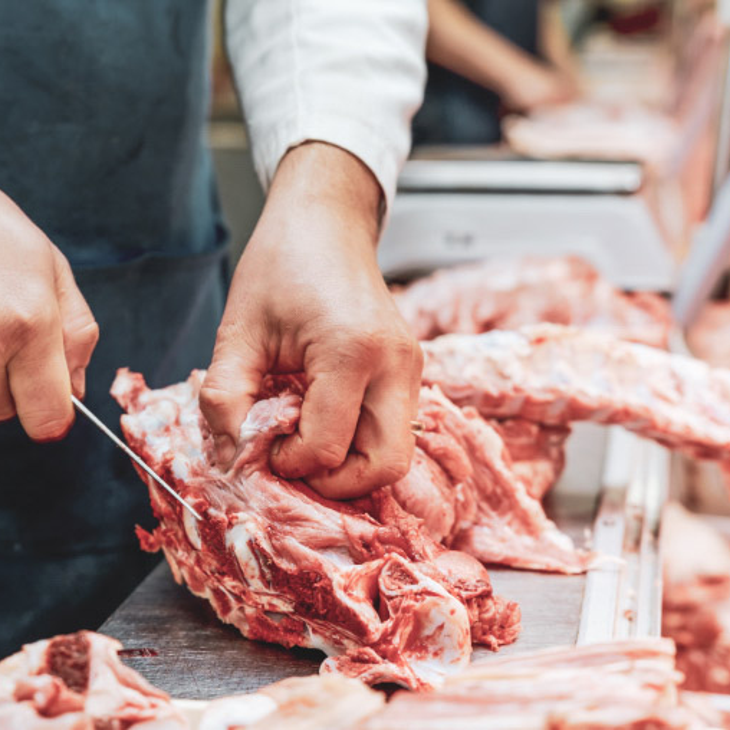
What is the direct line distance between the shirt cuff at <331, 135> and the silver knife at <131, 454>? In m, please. 0.254 metres
